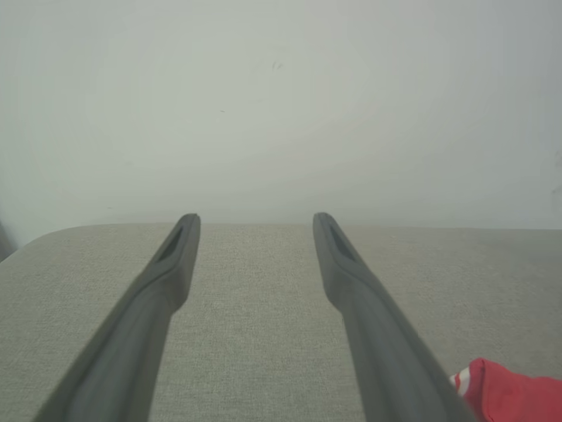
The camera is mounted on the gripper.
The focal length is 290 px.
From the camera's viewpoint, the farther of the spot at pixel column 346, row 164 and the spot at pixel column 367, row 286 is the spot at pixel column 346, row 164.
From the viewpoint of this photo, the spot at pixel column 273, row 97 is 58 centimetres away.
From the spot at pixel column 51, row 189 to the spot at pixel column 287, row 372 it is 70 centimetres.
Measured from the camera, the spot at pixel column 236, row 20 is 52 centimetres away.
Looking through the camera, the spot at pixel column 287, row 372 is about 25 centimetres away.
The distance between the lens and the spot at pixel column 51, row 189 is 64 centimetres.
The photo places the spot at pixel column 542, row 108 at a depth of 64 centimetres.
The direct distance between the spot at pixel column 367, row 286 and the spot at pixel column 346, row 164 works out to 61 centimetres.
